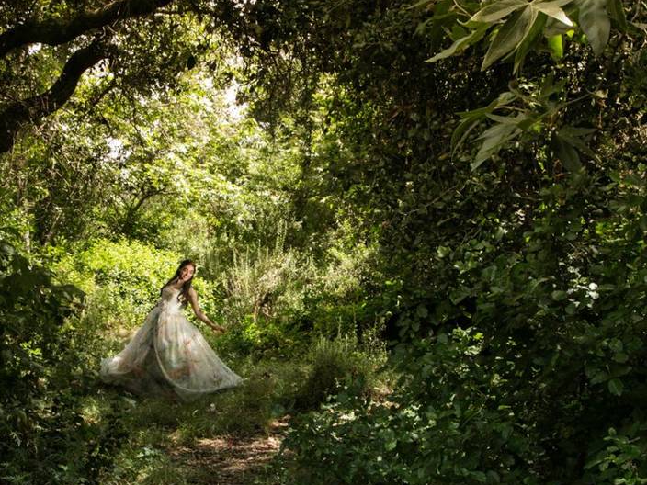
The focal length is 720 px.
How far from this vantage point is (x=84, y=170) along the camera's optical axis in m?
7.83

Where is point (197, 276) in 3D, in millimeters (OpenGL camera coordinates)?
(-2639, -719, -14884)

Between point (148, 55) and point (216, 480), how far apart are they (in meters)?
4.04

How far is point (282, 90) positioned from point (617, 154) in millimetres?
3109

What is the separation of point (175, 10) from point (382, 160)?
3139 mm

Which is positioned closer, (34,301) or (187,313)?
(34,301)

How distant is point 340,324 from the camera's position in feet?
31.6

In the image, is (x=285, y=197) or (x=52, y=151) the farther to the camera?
(x=285, y=197)

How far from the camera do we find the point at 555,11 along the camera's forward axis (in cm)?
132

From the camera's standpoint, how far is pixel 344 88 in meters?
5.58

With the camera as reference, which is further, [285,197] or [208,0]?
[285,197]

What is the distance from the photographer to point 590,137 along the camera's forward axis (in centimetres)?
369

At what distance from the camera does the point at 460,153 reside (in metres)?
3.61

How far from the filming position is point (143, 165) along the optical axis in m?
11.6

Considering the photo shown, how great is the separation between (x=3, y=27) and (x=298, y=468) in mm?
4670

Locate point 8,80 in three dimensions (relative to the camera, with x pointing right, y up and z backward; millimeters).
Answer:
(-3087, 1591, -6932)

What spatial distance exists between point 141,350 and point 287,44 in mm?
4471

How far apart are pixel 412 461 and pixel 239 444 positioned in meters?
3.71

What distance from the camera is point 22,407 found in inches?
169

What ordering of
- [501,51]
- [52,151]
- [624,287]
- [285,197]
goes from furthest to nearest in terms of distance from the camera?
[285,197], [52,151], [624,287], [501,51]

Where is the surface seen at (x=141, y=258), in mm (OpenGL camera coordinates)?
(-3855, -339, -15024)

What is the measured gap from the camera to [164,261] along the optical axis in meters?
15.3

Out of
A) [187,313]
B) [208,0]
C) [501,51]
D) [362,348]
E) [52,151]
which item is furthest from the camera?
[187,313]
